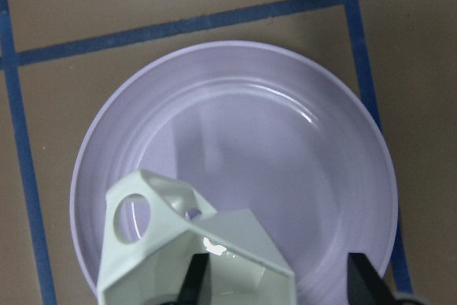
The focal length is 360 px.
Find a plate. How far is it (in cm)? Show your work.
Position in the image: (245, 120)
Edges: (79, 153), (396, 200)
Apparent span = √((396 - 79)² + (200 - 153)²) = 320 px
Actual span ≈ 19.4 cm
Depth = focal length × actual span / apparent span = 360 × 19.4 / 320 = 21.8 cm
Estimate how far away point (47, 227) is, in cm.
25.0
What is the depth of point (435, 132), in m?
0.241
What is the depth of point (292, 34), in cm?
24.4
